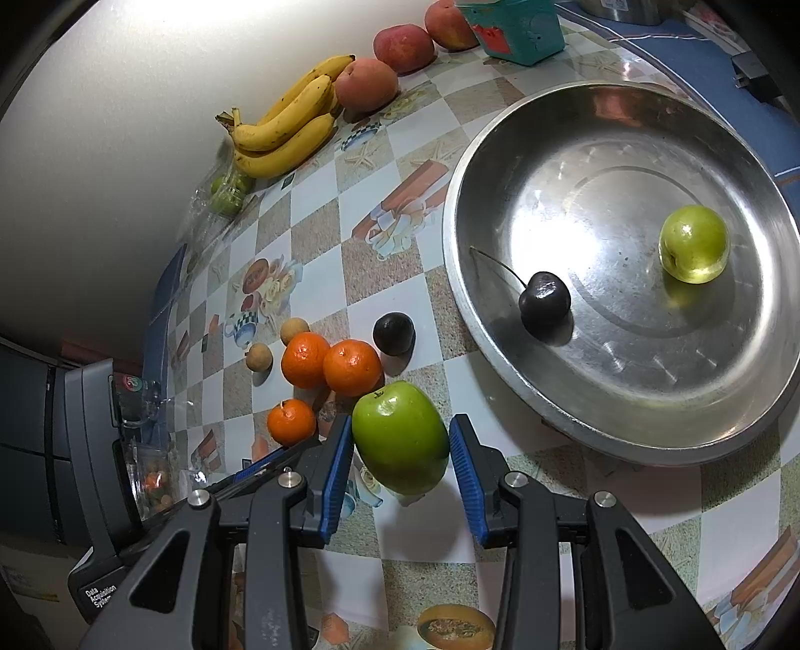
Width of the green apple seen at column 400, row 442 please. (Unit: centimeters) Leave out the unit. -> 3.5
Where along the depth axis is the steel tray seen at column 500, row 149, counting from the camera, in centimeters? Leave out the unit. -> 16.0
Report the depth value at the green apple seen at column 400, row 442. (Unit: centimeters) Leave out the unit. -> 10.5
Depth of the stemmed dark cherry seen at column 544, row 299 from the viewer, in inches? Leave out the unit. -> 5.4
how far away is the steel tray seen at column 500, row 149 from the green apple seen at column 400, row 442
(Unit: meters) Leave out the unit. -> 0.181
